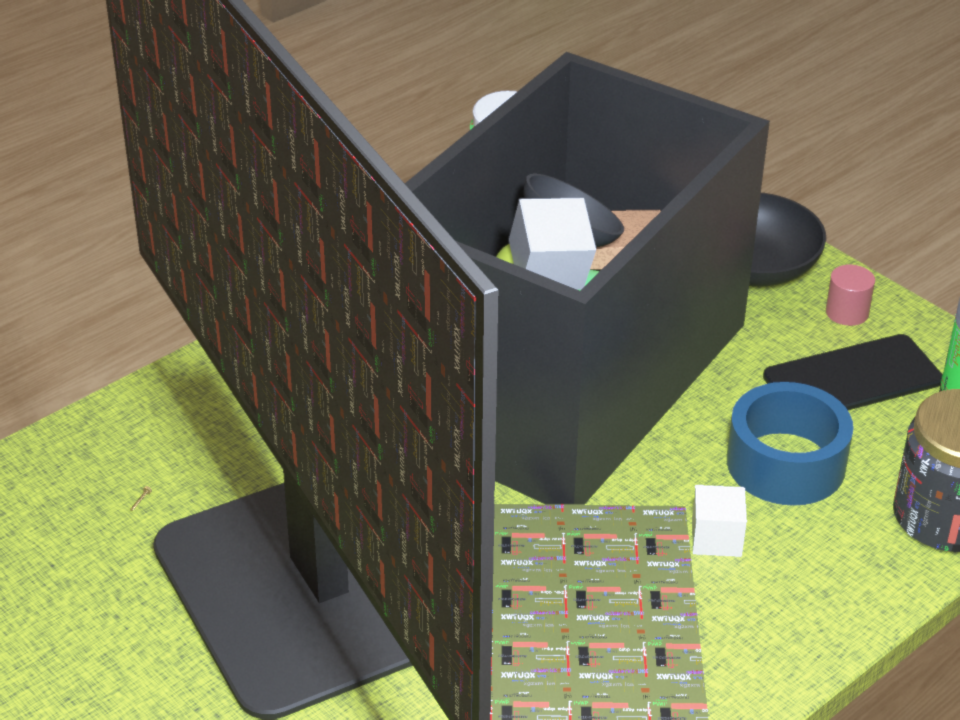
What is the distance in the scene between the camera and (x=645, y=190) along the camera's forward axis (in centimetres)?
168.4

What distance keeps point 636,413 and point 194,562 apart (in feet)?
1.25

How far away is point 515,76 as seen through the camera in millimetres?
3408

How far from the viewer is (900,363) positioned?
5.473 ft

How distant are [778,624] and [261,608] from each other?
0.40m

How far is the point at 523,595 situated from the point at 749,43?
2.25 meters

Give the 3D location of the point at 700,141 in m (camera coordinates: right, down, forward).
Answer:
(0.189, -0.188, 1.619)

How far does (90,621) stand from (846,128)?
2156 millimetres

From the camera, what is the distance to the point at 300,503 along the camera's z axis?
1401 mm

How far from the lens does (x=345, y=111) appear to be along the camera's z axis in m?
3.31

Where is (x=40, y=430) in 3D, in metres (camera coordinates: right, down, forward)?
(-0.374, 0.060, 1.604)

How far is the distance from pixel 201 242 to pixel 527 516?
1.125 feet

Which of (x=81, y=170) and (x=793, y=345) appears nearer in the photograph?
(x=793, y=345)

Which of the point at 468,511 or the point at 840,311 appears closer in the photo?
the point at 468,511

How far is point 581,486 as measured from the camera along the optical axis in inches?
59.76

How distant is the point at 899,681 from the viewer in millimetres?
2325

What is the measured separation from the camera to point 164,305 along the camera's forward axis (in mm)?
2887

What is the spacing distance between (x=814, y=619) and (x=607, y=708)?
0.19m

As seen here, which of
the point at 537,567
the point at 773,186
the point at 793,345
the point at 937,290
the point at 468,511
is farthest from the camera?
the point at 773,186

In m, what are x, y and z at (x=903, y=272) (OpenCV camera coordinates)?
(0.666, -0.138, 2.966)

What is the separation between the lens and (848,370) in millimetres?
1660

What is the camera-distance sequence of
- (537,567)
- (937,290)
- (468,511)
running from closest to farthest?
(468,511)
(537,567)
(937,290)

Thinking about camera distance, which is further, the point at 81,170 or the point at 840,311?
the point at 81,170
